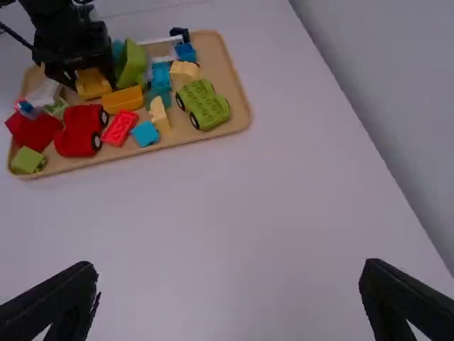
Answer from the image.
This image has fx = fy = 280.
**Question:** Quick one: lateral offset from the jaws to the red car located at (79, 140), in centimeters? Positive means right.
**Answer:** -22.1

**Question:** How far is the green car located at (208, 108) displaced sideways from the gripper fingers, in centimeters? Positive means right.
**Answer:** -3.2

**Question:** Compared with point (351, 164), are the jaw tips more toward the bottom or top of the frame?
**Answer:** bottom

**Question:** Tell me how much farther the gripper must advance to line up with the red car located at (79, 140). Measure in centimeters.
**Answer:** 31.8

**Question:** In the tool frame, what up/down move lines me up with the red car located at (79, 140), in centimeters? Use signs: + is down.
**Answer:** 6.1

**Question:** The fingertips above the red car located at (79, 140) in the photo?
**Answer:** no

